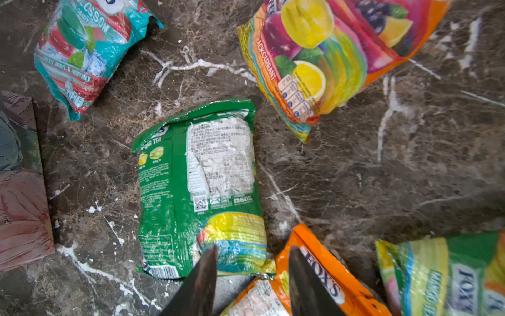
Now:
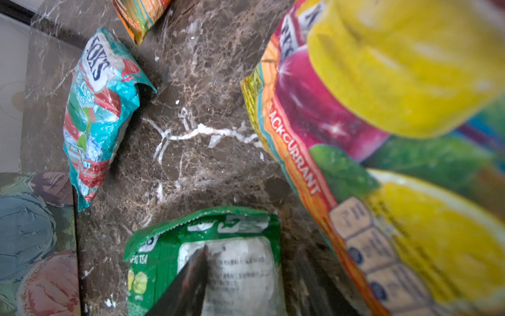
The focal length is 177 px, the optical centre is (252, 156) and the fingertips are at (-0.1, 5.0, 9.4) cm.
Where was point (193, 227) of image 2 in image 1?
[198, 117]
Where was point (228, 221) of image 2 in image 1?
[223, 111]
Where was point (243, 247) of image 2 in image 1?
[233, 120]
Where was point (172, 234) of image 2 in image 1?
[182, 122]
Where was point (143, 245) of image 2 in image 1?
[155, 133]
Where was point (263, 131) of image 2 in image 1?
[251, 53]
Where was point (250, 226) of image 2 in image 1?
[237, 113]
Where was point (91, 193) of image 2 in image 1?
[85, 106]
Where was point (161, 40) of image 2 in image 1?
out of view
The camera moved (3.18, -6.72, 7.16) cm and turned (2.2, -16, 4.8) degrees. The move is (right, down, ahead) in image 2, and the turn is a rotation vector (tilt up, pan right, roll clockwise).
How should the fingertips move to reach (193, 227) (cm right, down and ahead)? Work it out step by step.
Same point in image 1: (198, 117)
Lens distortion: small
With the camera's turn undone = (198, 117) rotated by (-2.2, 16, -4.8) degrees = (247, 128)
Parallax in y = 128 - 227 = -99 px
Pixels from centre = 128 - 156 = -28 px
Depth = (focal length · move down - pixels from centre · move ahead) / parallax = (177 · (-6.72) - (-28) · 7.16) / (-99) = (-1189.44 - (-200.48)) / (-99) = -988.96 / (-99) = 10.0 cm
Right of the camera ≈ -3.3 cm
Down from the camera ≈ 3.7 cm
From the fingertips = (right, down, depth) - fingertips = (-3.3, 3.7, 10.0) - (-0.1, 5.0, 9.4) = (-3.2, -1.3, 0.6) cm
Between the fingers? maybe
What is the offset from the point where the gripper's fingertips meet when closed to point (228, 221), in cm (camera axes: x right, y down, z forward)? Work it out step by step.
Same point in image 1: (223, 111)
Lens distortion: small, but non-square pixels can throw off triangulation
Estimated depth ≈ 9.6 cm
Right of the camera ≈ -1.3 cm
Down from the camera ≈ 3.3 cm
From the fingertips = (right, down, depth) - fingertips = (-1.3, 3.3, 9.6) - (-0.1, 5.0, 9.4) = (-1.2, -1.7, 0.2) cm
Between the fingers? maybe
